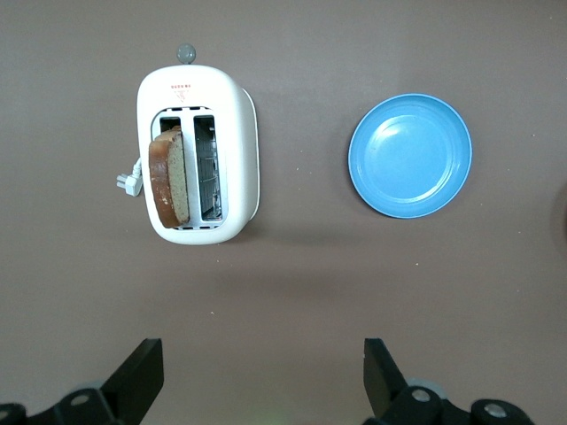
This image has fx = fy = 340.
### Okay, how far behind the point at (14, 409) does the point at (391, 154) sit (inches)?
Roughly 18.4 inches.

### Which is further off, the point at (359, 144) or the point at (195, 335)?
The point at (195, 335) is the more distant one.

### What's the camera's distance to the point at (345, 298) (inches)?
It's 24.5 inches away.

